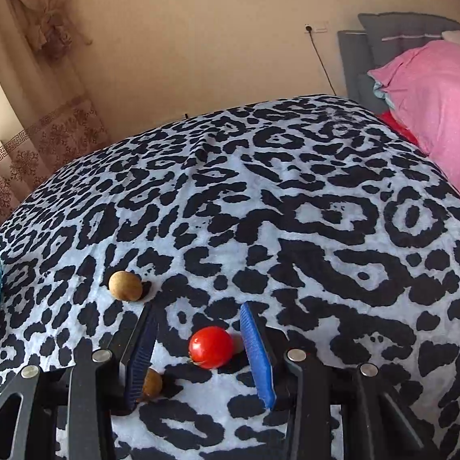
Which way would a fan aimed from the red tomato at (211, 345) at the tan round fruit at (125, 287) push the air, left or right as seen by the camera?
left
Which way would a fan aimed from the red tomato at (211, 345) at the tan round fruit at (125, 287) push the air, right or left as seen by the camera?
left
